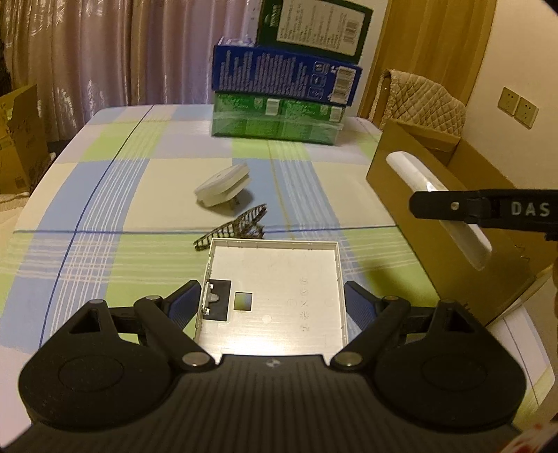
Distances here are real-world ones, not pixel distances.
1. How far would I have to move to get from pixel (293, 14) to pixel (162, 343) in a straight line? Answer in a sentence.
Taking depth into account, pixel (293, 14) and pixel (162, 343) are 48 cm apart.
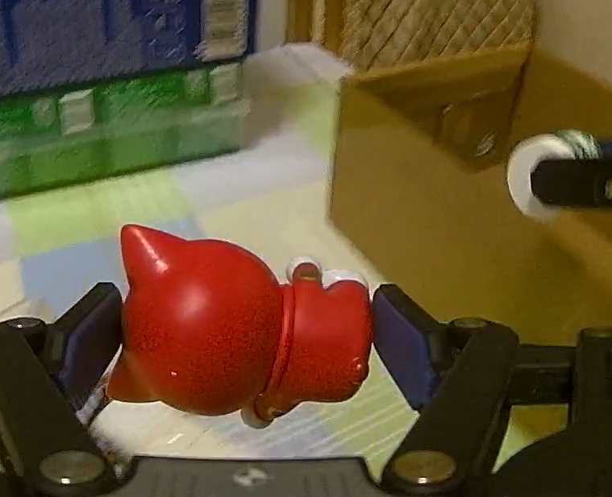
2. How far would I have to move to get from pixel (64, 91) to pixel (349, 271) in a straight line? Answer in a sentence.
Taking depth into account, pixel (64, 91) and pixel (349, 271) are 26 cm apart.
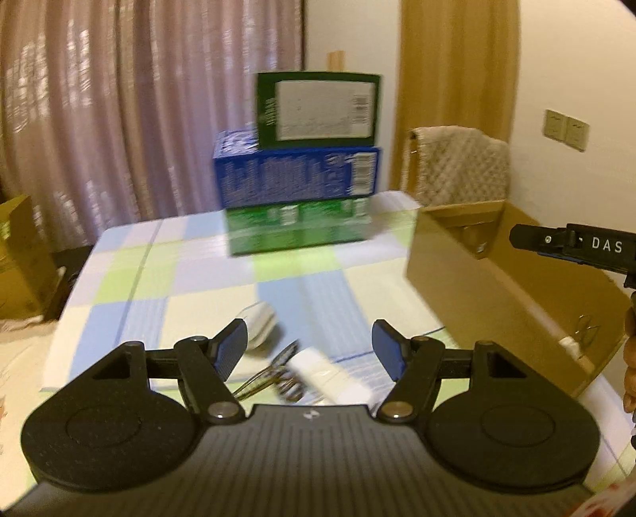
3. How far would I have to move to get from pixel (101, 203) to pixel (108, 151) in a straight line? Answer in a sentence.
Taking depth into account, pixel (101, 203) and pixel (108, 151) are 29 cm apart.
